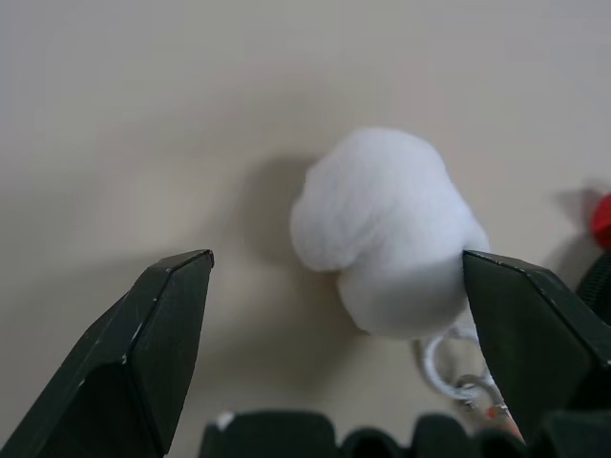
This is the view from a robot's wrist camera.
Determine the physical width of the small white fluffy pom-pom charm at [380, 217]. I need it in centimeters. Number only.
5.6

